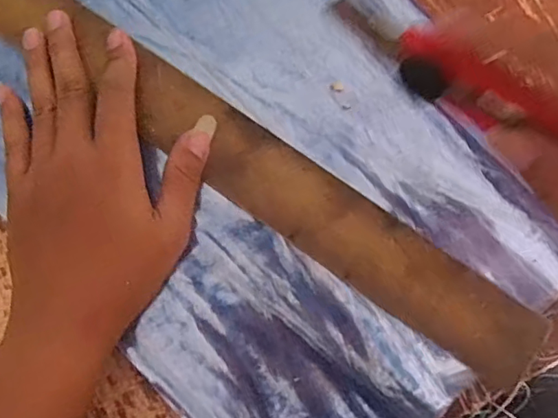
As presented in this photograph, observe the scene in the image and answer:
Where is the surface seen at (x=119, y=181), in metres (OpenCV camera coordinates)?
(-0.086, -0.015, 0.291)

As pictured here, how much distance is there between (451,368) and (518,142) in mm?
166

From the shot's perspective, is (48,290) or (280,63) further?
(280,63)

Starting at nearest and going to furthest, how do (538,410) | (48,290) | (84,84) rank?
1. (48,290)
2. (84,84)
3. (538,410)

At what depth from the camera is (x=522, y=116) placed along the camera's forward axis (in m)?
0.213

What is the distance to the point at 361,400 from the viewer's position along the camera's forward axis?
32.9 centimetres

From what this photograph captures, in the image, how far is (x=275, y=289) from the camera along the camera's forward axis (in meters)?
0.332

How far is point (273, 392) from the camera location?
1.068 ft

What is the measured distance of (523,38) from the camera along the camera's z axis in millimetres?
202

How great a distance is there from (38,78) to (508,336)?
30.9cm

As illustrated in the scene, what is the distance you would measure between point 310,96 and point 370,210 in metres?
0.079

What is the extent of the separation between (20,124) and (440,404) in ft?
0.969

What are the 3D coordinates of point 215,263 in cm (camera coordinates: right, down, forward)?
(-3.8, 3.2, 32.9)

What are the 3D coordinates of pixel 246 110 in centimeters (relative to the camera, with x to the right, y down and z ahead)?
(-2.0, -6.1, 33.6)

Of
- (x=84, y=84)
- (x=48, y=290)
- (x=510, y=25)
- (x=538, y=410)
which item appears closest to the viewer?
(x=510, y=25)

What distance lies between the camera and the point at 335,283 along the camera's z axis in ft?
1.089

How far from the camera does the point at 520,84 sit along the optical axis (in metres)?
0.209

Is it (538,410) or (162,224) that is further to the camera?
(538,410)

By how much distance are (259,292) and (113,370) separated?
99mm

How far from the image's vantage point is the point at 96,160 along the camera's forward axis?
293mm

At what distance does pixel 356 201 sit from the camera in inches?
12.99

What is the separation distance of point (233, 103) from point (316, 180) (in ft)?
0.228

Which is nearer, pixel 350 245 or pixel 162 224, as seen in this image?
pixel 162 224
